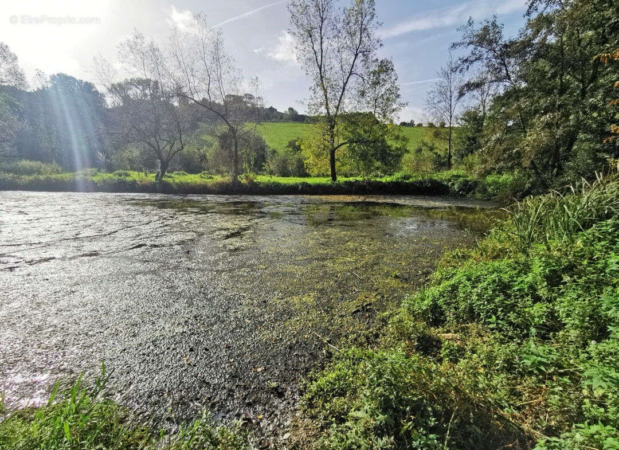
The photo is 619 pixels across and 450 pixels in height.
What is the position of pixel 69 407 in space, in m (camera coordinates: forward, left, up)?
(1.71, 1.54, -1.17)

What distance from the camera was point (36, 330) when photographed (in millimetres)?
3166

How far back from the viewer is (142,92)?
21.4 m

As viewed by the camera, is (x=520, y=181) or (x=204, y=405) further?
(x=520, y=181)

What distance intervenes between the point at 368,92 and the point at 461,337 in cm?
2164

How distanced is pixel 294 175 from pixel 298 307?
27.5m

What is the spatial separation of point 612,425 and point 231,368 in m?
2.71

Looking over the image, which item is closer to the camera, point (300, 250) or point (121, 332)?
point (121, 332)

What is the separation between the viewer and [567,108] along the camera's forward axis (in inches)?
420

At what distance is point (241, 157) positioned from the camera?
89.0ft

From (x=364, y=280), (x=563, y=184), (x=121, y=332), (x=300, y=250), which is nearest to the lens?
(x=121, y=332)

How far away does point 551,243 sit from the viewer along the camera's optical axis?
12.6ft

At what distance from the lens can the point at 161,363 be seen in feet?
8.75

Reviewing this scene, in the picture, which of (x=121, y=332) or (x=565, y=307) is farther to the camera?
(x=121, y=332)

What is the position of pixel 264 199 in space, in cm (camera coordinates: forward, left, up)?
(1745, 293, 164)

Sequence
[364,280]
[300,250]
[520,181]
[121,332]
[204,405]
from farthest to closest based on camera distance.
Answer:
[520,181] → [300,250] → [364,280] → [121,332] → [204,405]

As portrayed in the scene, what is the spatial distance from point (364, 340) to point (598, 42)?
14.2 metres

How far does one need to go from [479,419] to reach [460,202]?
16.0 m

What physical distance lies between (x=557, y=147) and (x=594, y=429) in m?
14.7

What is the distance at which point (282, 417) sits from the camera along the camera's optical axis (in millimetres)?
2104

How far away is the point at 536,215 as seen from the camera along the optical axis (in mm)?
4836

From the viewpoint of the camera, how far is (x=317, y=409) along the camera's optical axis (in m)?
2.15

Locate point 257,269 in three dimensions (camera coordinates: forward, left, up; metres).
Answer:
(5.25, 1.03, -0.88)
